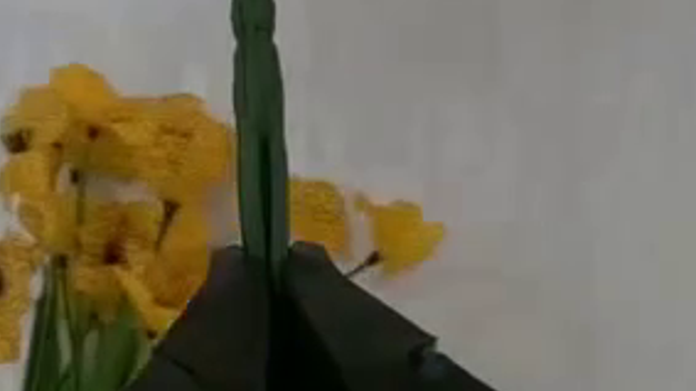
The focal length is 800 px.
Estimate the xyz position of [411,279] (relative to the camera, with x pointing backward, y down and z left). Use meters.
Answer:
(-0.256, 0.026, -0.018)

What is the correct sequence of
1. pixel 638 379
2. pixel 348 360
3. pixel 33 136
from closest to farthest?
pixel 348 360, pixel 33 136, pixel 638 379

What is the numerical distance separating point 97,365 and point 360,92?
120 millimetres

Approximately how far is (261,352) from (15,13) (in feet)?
0.786

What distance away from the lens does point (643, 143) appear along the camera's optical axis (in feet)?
0.866

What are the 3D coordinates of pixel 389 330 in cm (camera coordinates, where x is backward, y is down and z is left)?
(-8.2, 1.3, -0.4)

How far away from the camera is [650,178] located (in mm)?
262

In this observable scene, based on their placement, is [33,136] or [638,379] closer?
[33,136]

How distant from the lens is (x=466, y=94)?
0.267m

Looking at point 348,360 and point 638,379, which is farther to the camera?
point 638,379

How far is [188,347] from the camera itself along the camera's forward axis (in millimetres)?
75

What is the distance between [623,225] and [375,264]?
2.96 inches

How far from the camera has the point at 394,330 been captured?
0.082 metres

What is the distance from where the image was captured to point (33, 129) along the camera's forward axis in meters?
0.223

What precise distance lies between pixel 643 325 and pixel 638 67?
79 millimetres

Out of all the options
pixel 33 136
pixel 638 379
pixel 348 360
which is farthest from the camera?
pixel 638 379

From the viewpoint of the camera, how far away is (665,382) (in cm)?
25.2

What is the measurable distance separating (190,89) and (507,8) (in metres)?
0.107

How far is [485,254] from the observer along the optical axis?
0.845 feet

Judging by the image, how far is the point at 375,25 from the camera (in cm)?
27.1

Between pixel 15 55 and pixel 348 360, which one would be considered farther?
pixel 15 55

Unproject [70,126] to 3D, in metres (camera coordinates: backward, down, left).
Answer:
(-0.222, -0.020, 0.081)

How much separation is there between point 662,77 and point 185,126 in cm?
14.9
